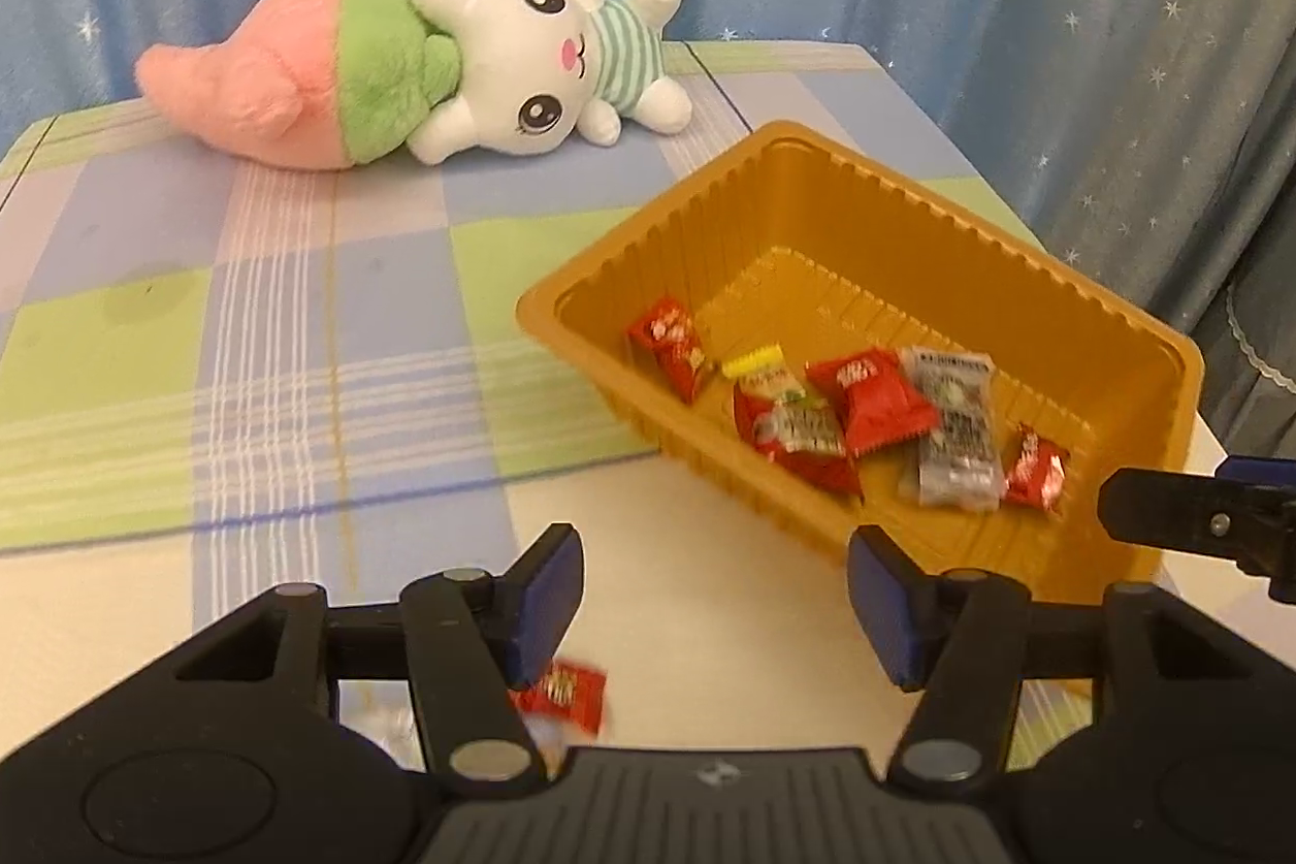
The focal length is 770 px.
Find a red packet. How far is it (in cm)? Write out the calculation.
Pixel: (665, 330)
Edge pixels: (647, 311), (702, 377)
Apparent size = sqrt((702 - 647)^2 + (377 - 311)^2) = 86 px
Real size: about 4.0 cm
Depth = focal length * real size / apparent size = 770 * 4.0 / 86 = 35.8 cm
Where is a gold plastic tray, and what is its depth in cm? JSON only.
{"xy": [797, 242], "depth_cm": 44.4}
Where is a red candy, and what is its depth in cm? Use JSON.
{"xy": [882, 410], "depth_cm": 34.1}
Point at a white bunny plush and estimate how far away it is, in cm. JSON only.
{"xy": [556, 56], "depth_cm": 44.3}
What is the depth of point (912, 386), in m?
0.371
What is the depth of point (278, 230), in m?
0.411
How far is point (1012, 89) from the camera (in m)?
0.868
